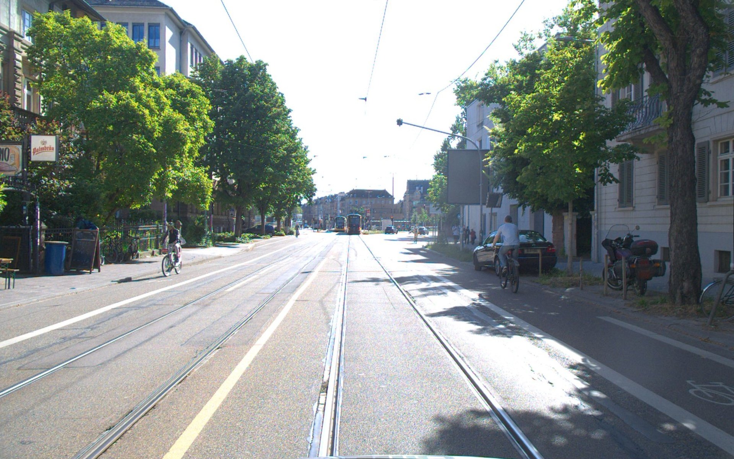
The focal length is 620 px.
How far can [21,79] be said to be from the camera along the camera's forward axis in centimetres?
2839

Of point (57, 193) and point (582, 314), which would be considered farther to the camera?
point (57, 193)

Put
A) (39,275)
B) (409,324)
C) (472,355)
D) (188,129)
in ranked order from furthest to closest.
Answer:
(188,129) → (39,275) → (409,324) → (472,355)

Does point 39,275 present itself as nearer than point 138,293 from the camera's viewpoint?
No

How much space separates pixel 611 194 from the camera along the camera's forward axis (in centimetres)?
2439

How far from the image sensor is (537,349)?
758cm

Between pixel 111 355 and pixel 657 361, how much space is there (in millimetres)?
6379

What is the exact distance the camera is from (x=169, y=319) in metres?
10.2

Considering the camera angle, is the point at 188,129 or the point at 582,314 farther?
the point at 188,129

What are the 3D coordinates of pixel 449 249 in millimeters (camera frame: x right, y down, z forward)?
(4559, 1364, 36850)

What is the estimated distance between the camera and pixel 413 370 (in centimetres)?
654

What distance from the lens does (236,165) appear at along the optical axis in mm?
50981

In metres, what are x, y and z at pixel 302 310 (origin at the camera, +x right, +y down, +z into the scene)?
(-1.26, 1.45, 11.09)

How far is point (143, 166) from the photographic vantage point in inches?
956

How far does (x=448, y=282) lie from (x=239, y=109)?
37.9 metres

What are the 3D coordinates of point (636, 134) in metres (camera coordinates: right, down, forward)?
(8.62, -2.86, 20.17)

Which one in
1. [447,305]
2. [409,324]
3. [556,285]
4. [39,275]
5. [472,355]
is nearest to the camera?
[472,355]

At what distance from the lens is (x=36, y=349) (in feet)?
25.5

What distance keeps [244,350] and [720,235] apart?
14.9 metres

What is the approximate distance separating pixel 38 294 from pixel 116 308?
413cm

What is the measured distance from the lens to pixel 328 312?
431 inches

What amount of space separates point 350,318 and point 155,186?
1721 centimetres

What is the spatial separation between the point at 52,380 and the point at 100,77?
2289cm
